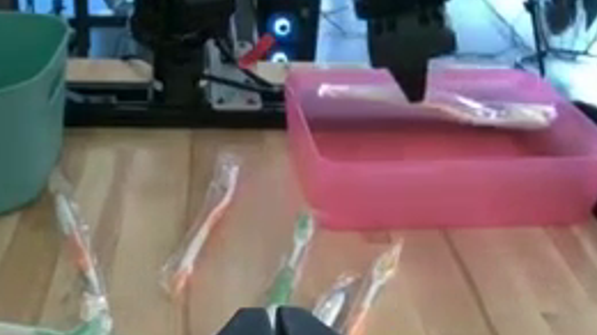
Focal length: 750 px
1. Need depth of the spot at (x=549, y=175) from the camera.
Around 62.5 cm
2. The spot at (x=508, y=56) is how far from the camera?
Around 333.1 cm
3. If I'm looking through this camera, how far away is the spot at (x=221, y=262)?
Around 56.3 cm
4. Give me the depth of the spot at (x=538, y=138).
Around 74.7 cm
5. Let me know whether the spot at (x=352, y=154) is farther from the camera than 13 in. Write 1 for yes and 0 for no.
1
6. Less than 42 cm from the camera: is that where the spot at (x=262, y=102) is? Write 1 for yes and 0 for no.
0
